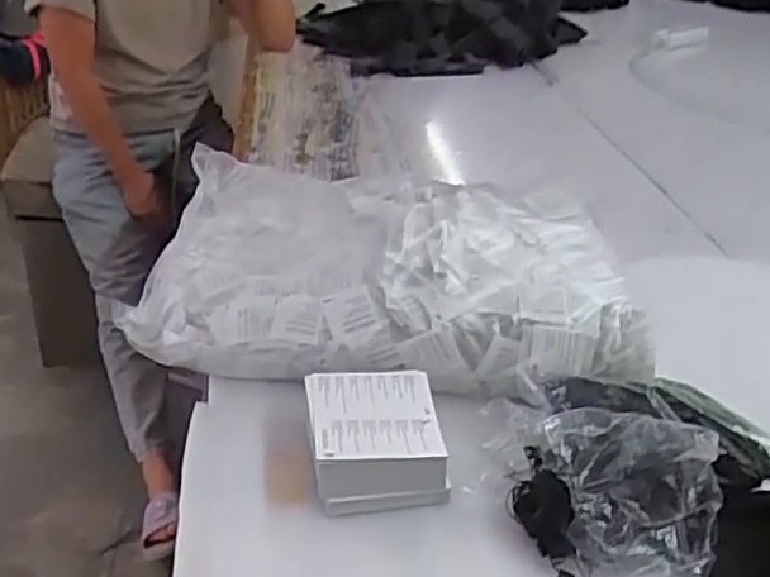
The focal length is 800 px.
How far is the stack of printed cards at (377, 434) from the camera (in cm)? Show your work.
Edges: (310, 444), (445, 444)
Real span ≈ 9.9 cm
Span in the image = 445 - 310 = 135 px
Distance from the camera = focal length · real span / span in the image = 800 · 9.9 / 135 = 58.7 cm
